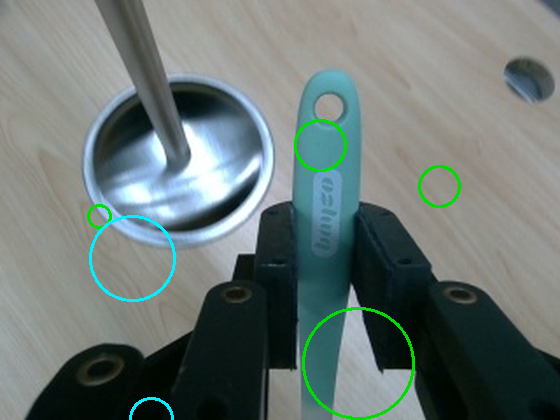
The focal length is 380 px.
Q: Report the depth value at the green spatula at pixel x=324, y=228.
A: 97 millimetres
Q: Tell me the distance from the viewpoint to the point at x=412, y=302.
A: 74 millimetres
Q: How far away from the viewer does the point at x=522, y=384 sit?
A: 49 millimetres
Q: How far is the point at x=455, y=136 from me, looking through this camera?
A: 324 millimetres
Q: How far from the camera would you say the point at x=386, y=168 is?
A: 311 millimetres
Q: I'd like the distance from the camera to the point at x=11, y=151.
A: 295 millimetres
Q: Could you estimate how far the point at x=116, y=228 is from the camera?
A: 279 millimetres
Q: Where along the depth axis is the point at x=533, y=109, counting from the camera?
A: 337 millimetres
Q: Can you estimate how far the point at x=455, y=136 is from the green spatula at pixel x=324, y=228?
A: 276 millimetres
